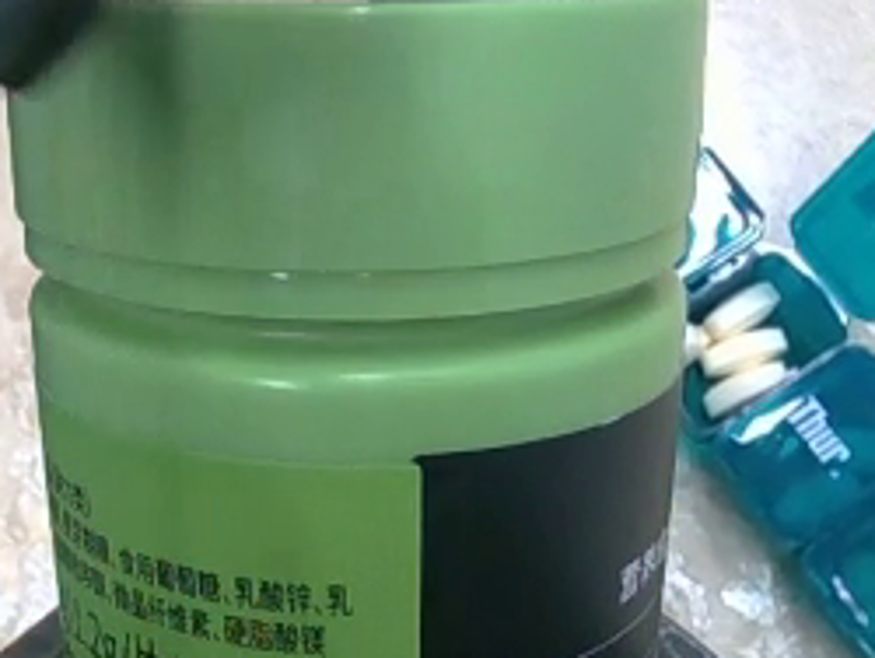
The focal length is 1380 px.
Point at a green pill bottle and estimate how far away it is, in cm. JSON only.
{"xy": [358, 218], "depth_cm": 7.8}
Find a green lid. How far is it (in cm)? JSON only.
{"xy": [264, 141], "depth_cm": 7.7}
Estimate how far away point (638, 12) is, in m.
0.08
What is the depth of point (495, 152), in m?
0.08
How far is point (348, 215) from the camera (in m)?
0.08
